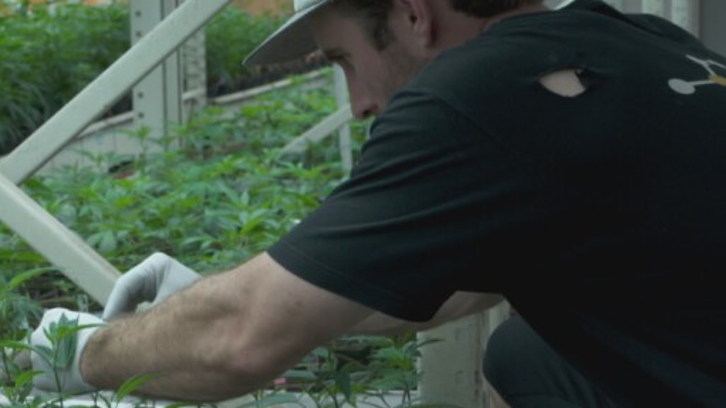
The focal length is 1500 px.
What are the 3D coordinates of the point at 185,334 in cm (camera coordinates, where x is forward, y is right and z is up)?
(177, -21, -15)

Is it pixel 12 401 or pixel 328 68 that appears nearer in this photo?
pixel 12 401

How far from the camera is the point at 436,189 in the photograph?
1598 mm

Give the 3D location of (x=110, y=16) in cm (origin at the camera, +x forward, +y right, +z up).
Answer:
(779, -132, 98)

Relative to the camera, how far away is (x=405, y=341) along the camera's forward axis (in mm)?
2511

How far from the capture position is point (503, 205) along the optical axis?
1.62 meters

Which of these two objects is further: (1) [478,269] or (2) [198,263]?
(2) [198,263]

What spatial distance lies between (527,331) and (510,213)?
2.34ft

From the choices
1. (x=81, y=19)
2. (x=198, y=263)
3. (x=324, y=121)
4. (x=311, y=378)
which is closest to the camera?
(x=311, y=378)

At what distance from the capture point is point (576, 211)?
5.40 feet

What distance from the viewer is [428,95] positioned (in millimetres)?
1620

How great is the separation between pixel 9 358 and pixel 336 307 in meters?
0.74

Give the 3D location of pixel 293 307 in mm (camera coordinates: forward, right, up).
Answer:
(1639, -76, -113)

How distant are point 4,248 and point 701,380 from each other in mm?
1908

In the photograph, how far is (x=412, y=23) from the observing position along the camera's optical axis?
6.08 feet

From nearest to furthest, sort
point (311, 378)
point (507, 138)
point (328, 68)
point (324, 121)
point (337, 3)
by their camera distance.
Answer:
point (507, 138) < point (337, 3) < point (311, 378) < point (324, 121) < point (328, 68)

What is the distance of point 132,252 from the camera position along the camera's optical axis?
326 cm

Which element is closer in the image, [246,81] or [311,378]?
[311,378]

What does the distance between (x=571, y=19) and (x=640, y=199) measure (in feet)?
0.79

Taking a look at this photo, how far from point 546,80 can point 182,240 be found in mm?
1710

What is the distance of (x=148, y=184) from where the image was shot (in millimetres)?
3650

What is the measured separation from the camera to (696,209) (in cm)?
165

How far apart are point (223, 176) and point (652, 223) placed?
2.77 m
